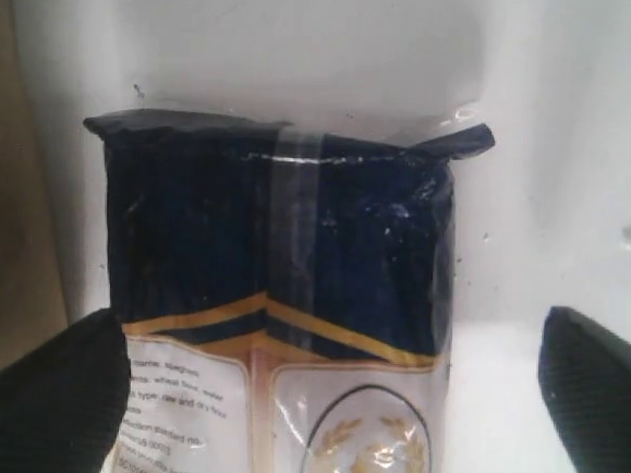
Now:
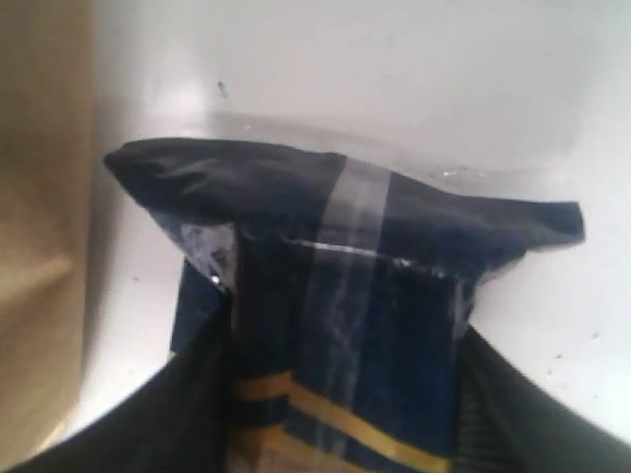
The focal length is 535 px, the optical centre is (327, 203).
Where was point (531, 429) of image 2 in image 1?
on the gripper
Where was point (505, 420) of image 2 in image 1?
on the gripper
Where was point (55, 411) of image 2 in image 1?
hidden
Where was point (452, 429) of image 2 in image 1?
on the gripper
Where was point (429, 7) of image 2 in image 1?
out of view
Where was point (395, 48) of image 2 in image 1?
[282, 35]
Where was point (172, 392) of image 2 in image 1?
on the gripper
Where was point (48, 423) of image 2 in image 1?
hidden
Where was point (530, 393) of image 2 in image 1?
on the gripper
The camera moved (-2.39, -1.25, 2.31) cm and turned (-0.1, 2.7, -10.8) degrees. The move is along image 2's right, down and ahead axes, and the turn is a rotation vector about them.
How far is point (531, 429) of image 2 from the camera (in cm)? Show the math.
Same point in image 1: it moves with the camera, so can't triangulate
Depth ≈ 7.1 cm
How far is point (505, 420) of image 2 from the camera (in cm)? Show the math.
Same point in image 1: it moves with the camera, so can't triangulate
Depth ≈ 7.4 cm
